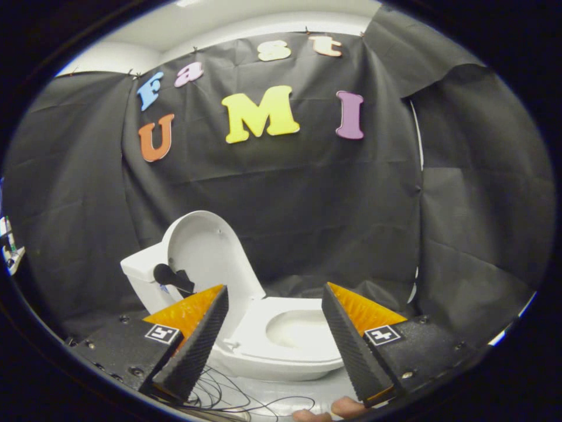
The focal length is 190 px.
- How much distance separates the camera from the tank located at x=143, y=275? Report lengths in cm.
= 26.9
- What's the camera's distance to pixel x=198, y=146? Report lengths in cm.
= 87.1
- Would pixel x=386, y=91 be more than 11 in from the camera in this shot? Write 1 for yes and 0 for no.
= 1
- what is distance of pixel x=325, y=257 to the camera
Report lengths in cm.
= 98.5
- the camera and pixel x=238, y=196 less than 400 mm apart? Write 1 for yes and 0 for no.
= 0
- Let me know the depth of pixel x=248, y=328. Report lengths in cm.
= 44.1
